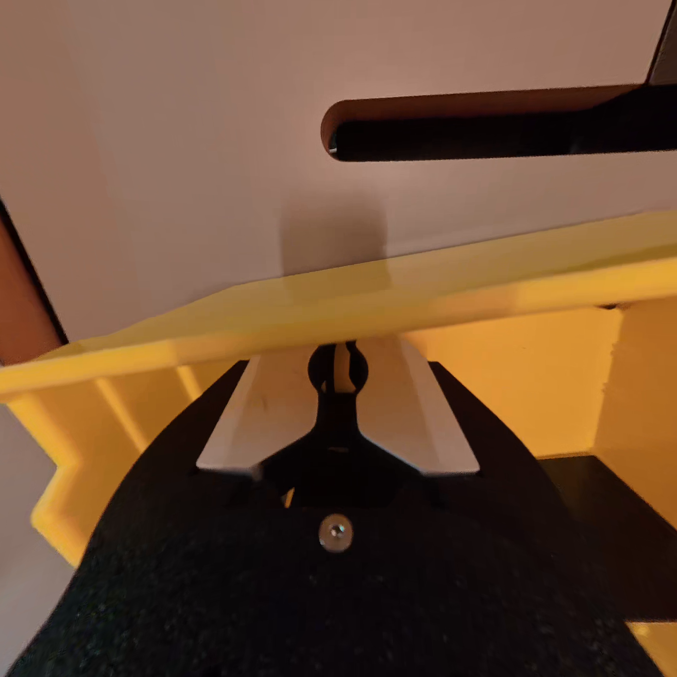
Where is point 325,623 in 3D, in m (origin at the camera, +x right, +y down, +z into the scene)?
(-0.002, 0.040, 0.040)

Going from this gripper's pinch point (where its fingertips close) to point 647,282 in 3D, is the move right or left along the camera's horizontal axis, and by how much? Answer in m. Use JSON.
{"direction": "right", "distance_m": 0.039}

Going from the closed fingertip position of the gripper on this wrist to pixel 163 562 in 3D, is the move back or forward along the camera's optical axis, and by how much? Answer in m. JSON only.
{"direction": "back", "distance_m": 0.098}

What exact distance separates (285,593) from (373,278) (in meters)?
0.078

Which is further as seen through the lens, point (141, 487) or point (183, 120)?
point (183, 120)

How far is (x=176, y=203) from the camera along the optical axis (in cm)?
13.0

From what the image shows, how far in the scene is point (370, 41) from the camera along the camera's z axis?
0.335 ft

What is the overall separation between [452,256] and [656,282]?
67mm

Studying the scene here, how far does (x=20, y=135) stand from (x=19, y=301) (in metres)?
0.079

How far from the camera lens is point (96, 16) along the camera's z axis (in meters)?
0.104

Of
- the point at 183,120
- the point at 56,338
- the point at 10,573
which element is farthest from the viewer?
the point at 10,573

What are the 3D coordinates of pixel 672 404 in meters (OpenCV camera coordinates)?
(0.137, 0.027, 0.117)

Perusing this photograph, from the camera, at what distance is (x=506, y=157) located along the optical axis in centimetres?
11.4

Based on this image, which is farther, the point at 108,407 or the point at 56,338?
the point at 56,338

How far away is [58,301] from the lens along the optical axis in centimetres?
15.4

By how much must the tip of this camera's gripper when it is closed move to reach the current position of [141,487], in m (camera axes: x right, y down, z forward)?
(-0.041, 0.042, -0.084)

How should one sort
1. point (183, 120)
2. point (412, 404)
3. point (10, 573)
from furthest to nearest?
point (10, 573)
point (183, 120)
point (412, 404)

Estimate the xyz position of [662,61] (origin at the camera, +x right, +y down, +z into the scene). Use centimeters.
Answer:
(11.3, -9.7, 9.9)

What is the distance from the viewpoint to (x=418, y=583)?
0.043 m

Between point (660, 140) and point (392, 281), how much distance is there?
13.6 cm

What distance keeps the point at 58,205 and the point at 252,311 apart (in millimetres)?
138

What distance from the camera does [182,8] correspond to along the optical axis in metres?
0.102

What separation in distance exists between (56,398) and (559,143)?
0.195 meters

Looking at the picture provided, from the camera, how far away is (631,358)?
0.131m

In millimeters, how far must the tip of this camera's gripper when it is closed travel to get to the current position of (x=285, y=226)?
49

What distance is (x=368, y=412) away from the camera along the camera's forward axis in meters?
0.076

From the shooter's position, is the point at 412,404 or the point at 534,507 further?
the point at 412,404
